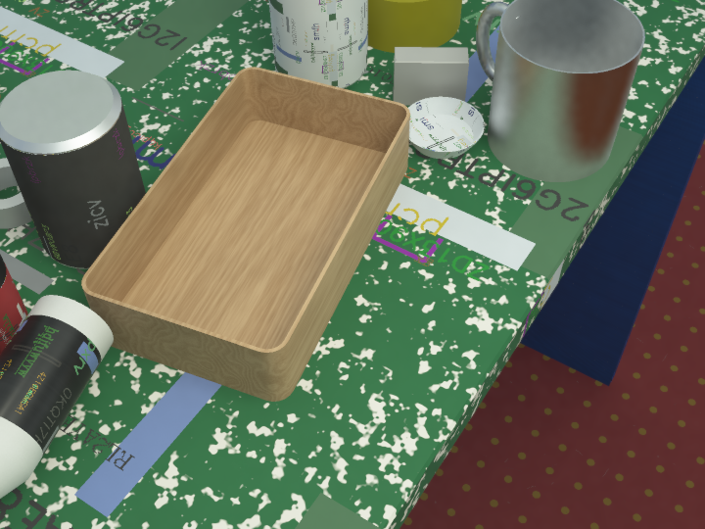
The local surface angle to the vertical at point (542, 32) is 1 degree.
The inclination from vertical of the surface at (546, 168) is 1 degree.
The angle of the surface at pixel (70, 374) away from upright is 26 degrees.
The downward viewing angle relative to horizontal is 50 degrees.
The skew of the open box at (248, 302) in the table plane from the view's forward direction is 22 degrees.
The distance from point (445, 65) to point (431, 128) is 2 inches.
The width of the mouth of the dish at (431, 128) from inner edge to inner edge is 2 inches.
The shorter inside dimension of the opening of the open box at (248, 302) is 5 inches.
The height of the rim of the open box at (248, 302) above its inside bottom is 2 inches.
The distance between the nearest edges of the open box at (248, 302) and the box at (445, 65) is 2 inches.
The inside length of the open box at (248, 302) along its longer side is 9 inches.
